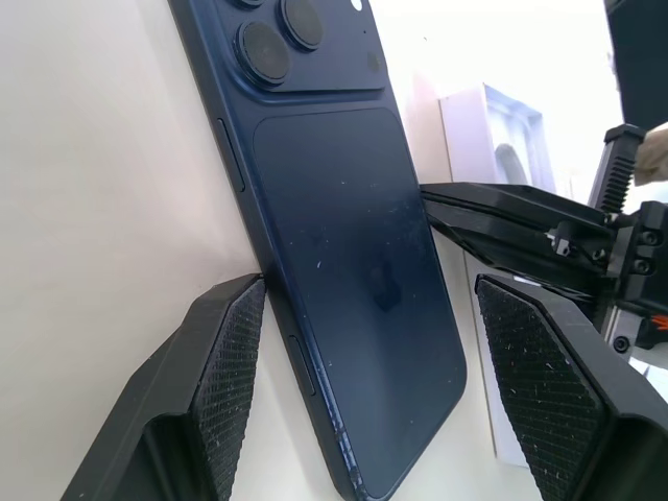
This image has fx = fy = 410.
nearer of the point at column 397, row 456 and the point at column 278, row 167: point at column 278, row 167
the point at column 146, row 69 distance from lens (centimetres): 9.2
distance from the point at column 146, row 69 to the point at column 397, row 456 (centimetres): 12.4
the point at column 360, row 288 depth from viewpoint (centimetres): 11.9
